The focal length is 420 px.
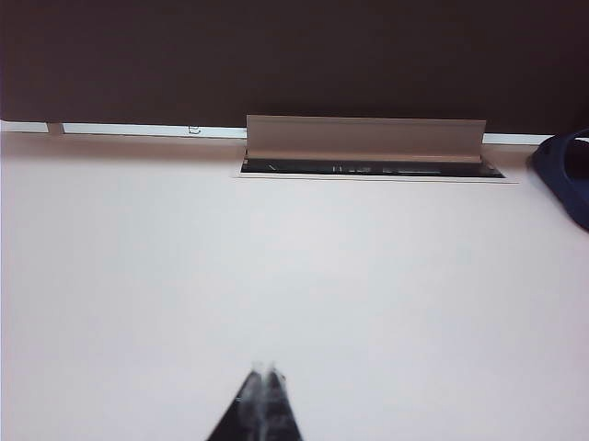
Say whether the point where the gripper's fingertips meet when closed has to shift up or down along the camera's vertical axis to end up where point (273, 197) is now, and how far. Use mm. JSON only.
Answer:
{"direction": "up", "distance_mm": 63}

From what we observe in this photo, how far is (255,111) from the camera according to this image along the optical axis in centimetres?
66.3

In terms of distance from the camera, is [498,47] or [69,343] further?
[498,47]

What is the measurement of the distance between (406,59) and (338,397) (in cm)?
52.2

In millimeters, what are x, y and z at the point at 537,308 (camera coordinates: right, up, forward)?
(189, -71, 334)

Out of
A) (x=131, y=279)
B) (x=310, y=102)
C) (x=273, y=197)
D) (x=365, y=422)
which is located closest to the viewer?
(x=365, y=422)

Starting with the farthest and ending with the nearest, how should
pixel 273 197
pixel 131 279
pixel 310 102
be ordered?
1. pixel 310 102
2. pixel 273 197
3. pixel 131 279

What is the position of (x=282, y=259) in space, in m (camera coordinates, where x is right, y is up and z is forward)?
(-0.017, -0.038, 0.389)

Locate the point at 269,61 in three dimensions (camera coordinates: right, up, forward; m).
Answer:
(-0.045, 0.235, 0.623)

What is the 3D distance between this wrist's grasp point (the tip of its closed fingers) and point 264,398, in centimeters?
17.9

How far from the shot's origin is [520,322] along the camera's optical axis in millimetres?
320

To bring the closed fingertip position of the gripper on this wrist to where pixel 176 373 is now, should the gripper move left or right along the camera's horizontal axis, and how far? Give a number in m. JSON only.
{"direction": "left", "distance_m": 0.072}

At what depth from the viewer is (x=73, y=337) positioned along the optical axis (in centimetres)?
30.3

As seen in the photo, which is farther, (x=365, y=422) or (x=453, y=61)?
(x=453, y=61)

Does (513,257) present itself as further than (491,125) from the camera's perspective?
No

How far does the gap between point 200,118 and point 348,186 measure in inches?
11.07

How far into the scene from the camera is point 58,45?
609mm

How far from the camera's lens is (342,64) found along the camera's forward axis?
2.058 ft

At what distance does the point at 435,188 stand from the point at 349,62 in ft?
0.778

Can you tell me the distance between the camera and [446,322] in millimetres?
319

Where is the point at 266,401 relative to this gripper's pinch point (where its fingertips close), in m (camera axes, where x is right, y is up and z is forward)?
(-0.011, -0.074, 0.161)

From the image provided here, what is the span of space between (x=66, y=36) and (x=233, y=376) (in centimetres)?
57.1

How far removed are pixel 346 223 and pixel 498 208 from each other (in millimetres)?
186

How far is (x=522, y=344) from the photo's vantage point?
30.1 cm

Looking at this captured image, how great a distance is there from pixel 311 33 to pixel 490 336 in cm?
47.7

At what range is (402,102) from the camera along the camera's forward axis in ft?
2.161

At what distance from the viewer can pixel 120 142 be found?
2.232 ft
